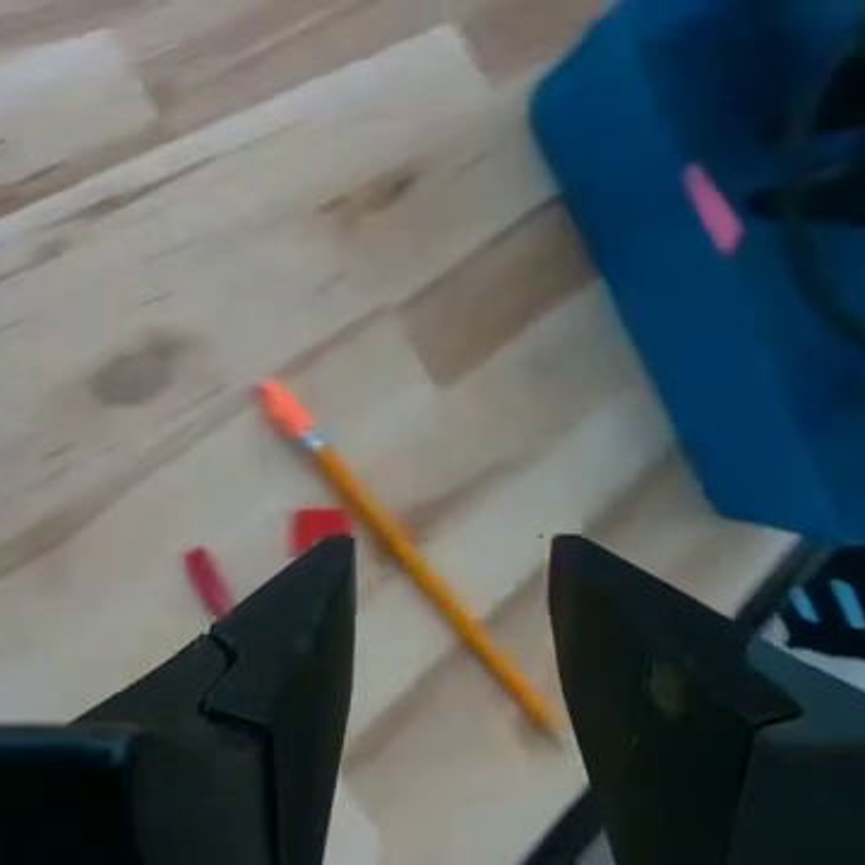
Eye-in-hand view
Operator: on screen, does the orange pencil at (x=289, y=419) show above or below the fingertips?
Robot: Above.
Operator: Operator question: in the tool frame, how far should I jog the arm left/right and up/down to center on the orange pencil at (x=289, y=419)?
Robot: Left 4.9 cm, down 3.5 cm.
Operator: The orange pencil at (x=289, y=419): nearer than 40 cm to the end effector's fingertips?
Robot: Yes.
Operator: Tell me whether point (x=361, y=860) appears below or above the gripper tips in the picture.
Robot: Below.
